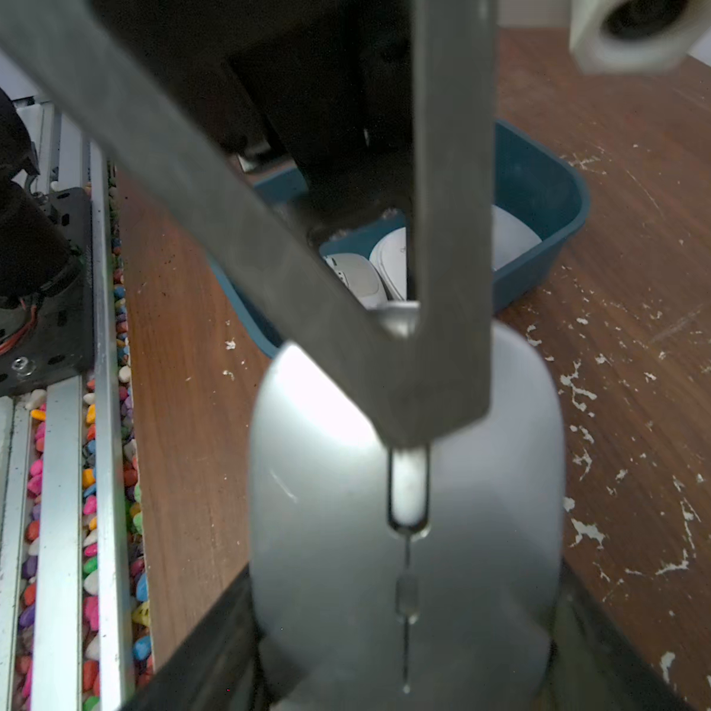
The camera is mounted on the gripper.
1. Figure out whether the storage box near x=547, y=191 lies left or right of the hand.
Right
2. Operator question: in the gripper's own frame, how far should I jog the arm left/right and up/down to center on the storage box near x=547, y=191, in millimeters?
110 mm to the right, then 54 mm up
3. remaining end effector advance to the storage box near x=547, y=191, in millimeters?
About 250 mm
